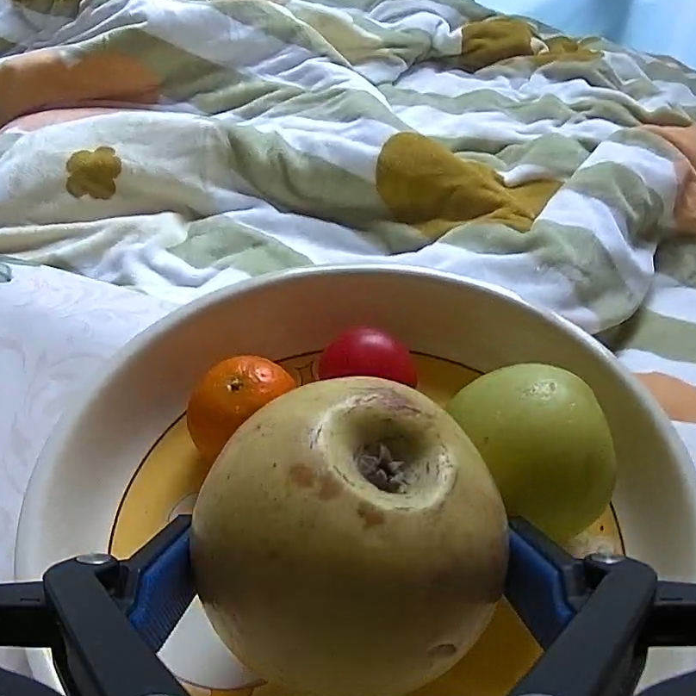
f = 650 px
I need the width of the large yellow apple located at (351, 525). -> 59 mm
At what distance from the camera does the cream bowl appear? -> 182 mm
The green apple located at (536, 435) — depth? -> 159 mm
Out of the large yellow apple located at (351, 525) and the small red fruit, which one is the farther away? -> The small red fruit
